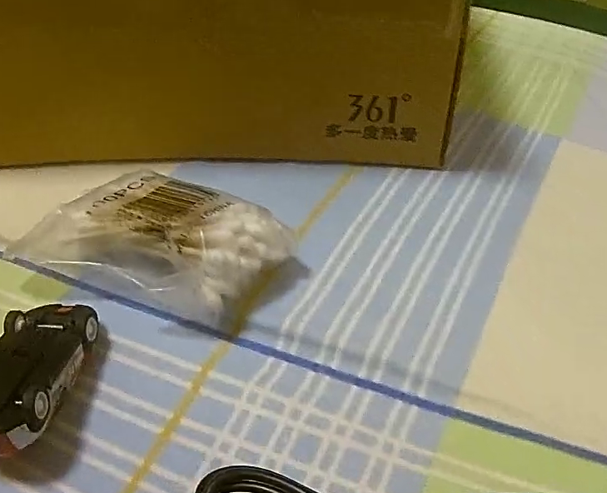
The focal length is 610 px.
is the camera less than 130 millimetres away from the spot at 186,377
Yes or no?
No
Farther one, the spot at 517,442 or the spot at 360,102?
Of the spot at 517,442 and the spot at 360,102, the one with the larger depth is the spot at 360,102.
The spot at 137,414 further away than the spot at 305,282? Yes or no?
No
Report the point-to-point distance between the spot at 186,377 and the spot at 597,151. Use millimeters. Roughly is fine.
The spot at 597,151 lies at a distance from the spot at 186,377 of about 219 millimetres.
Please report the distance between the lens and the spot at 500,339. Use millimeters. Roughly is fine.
The spot at 500,339 appears at a camera distance of 197 millimetres.
